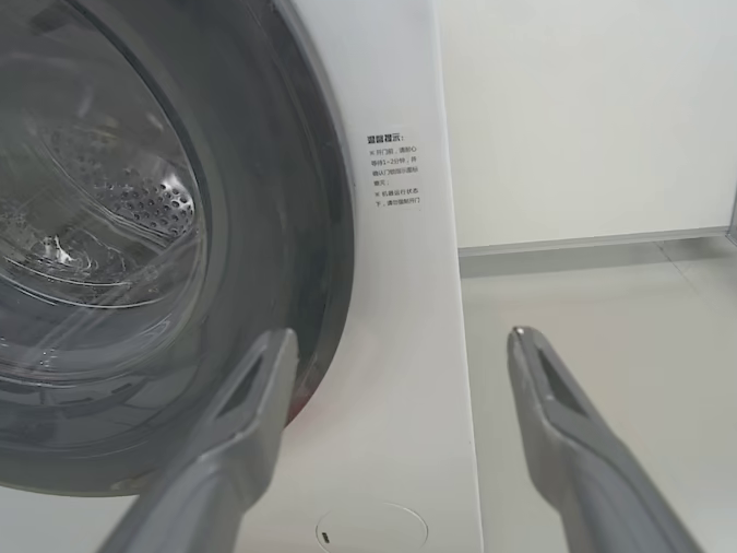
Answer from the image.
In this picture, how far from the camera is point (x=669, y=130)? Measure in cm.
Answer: 91.2 centimeters
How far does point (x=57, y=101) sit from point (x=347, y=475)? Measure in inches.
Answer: 14.3 inches
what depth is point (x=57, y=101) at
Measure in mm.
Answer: 385 millimeters
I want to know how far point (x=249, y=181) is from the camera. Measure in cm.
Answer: 34.4 centimeters
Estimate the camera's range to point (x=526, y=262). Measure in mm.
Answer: 1164 millimeters
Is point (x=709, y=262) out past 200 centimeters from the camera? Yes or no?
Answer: No
